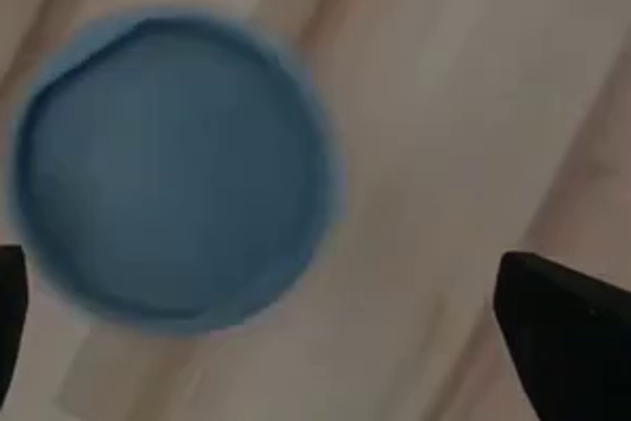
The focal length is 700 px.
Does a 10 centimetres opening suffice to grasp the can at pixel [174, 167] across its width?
yes

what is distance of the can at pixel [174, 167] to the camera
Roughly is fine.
approximately 14 centimetres

